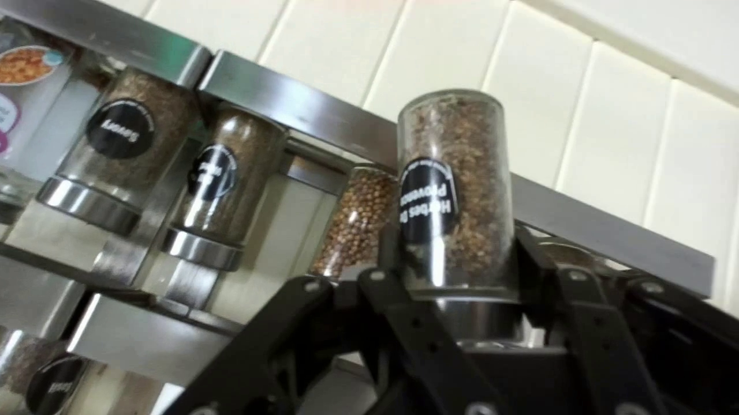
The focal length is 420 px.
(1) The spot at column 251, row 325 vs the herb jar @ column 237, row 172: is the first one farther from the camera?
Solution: No
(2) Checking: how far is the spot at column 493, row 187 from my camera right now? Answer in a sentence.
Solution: I'd say 14.8 centimetres.
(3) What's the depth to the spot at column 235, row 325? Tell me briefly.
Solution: 26.1 centimetres or so.
